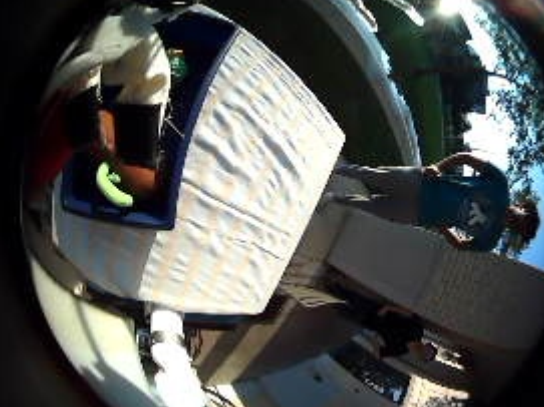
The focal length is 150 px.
does the surface at <354, 301> exceed 90 cm in distance from the camera
Format: JSON
=> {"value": true}
Could you tell me how far apart the surface at <354, 153> and the surface at <278, 265> really are? Give it in centimeters. Format: JSON
=> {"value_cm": 180.7}
Locate a white cloth and estimate the distance from the camera (centimeters). Format: JSON
=> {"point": [251, 177], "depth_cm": 36.5}
distance from camera to the blue container? Give it in centimeters. Format: JSON
=> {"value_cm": 19.3}
